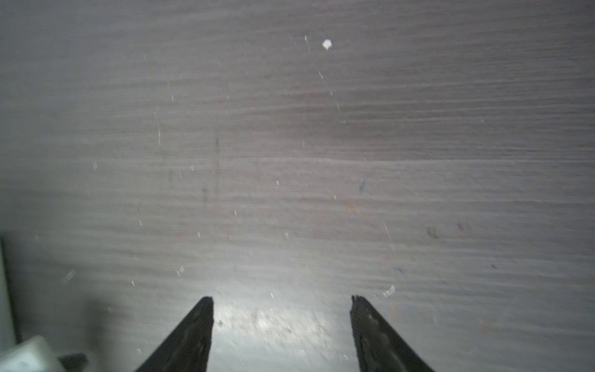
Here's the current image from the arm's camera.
Which object has the greater depth, the spot at pixel (404, 245) or the spot at pixel (86, 357)?
the spot at pixel (86, 357)
Please estimate how far the spot at pixel (332, 214) lies from the spot at pixel (404, 34).
15.5 cm
Guess how far the spot at pixel (332, 214) is from the lens.
19.0 cm
What's the distance to the spot at pixel (226, 277) from the camera position?
20.8 cm
What depth does the camera see the spot at pixel (492, 285) at?
17.3 cm
Estimate the camera's range to the spot at pixel (461, 180).
17.3 cm
How far from the camera would you say the spot at pixel (404, 34) is?
17.4 cm
